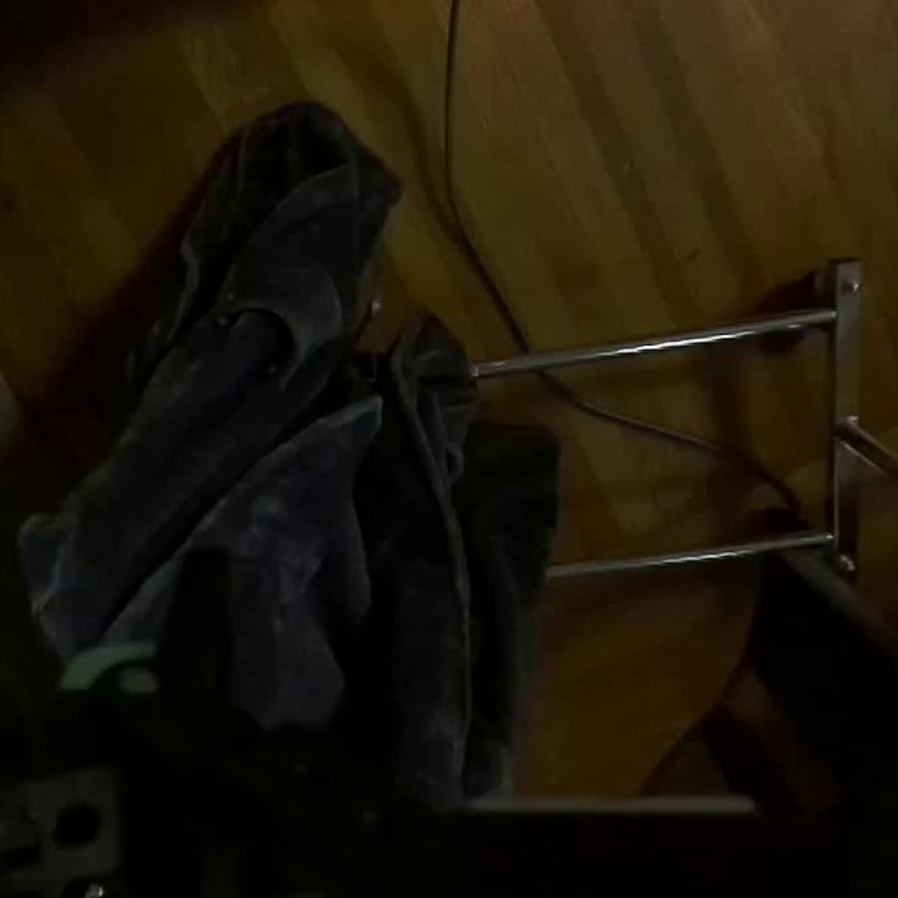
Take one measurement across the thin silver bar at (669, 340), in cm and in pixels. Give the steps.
Real size ≈ 38.2 cm
Edges: (472, 373), (835, 314)
Size in pixels = sqrt((835 - 472)^2 + (373 - 314)^2) = 368 px
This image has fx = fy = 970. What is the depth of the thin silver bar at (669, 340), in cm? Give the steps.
Depth = focal length * real size / size in pixels = 970 * 38.2 / 368 = 100.7 cm
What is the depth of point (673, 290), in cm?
112.9
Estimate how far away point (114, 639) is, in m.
0.509
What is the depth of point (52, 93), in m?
1.109
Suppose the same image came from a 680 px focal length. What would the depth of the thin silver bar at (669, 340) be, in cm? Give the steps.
Depth = focal length * real size / size in pixels = 680 * 38.2 / 368 = 70.6 cm
